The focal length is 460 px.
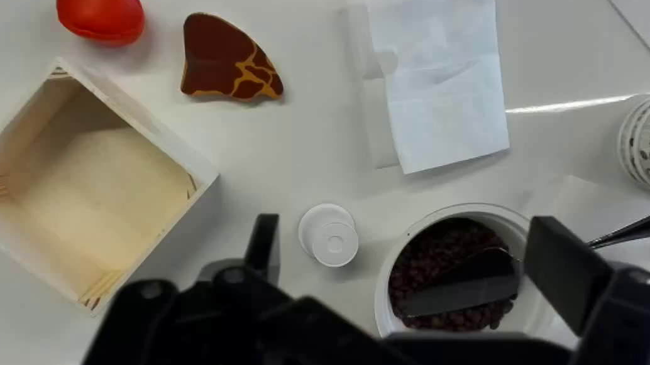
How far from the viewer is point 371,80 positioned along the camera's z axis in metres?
0.392

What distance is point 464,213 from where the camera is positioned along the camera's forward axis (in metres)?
0.389

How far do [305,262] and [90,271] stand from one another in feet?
0.582

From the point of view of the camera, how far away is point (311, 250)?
374 millimetres

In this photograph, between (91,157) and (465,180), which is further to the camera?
(465,180)

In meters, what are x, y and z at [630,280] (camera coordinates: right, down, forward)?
(0.074, 0.024, 0.115)

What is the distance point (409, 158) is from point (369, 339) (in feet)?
1.060

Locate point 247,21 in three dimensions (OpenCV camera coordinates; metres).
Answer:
(-0.064, -0.132, 0.375)

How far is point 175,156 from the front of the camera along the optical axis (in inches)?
12.92

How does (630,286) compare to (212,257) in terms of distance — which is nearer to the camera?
(630,286)

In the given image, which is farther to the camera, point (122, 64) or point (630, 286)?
point (122, 64)

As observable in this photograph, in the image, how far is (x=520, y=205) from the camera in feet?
1.399

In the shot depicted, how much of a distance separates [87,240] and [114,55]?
0.154 metres

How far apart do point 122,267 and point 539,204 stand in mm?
375

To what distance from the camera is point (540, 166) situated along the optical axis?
0.422 metres

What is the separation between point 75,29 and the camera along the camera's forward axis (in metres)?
0.326

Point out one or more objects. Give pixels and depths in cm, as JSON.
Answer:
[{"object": "utensil", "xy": [466, 284], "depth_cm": 41.3}]

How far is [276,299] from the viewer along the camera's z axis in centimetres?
10.1
